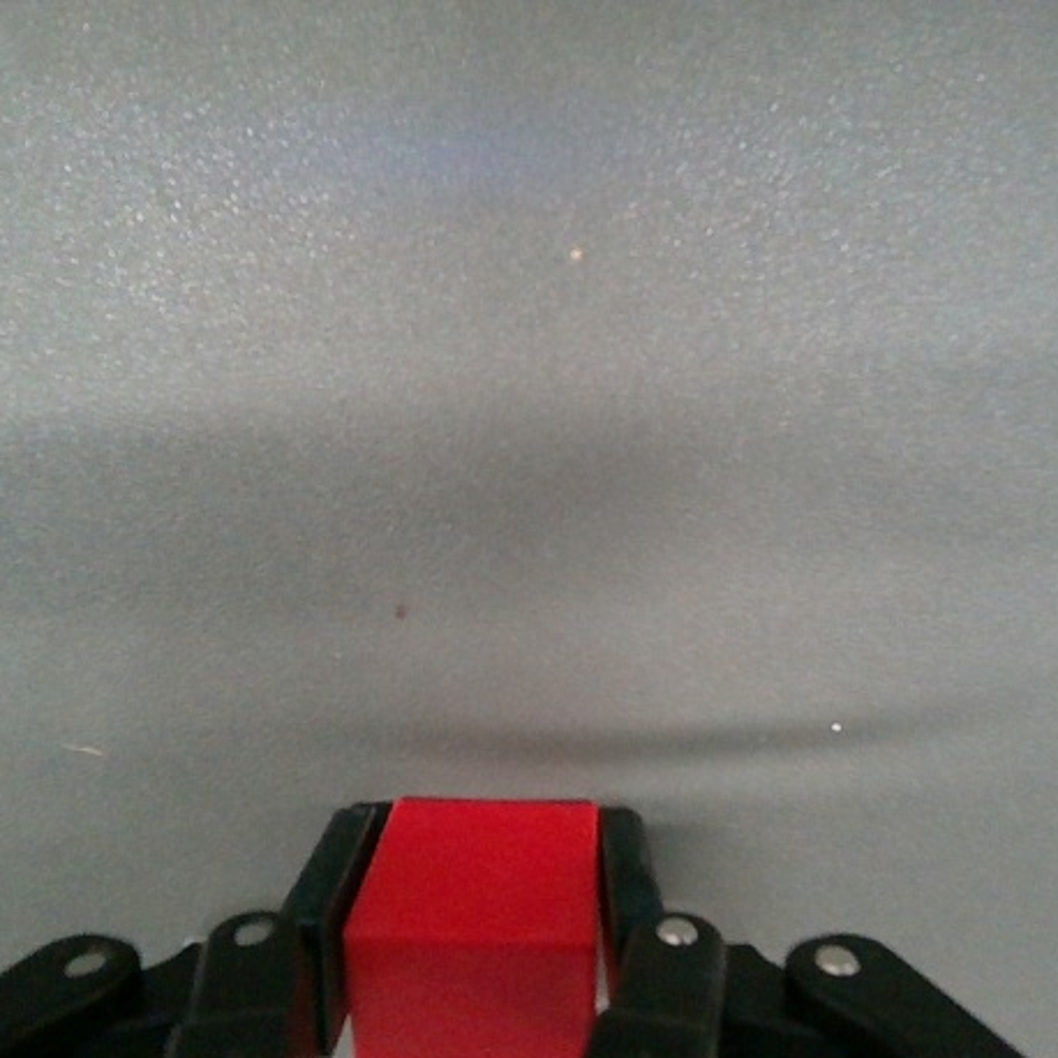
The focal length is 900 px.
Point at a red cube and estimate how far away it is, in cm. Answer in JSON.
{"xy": [470, 939], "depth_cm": 12.0}
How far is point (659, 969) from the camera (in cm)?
10.8
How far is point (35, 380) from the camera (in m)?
0.136
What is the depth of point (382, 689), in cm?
14.8
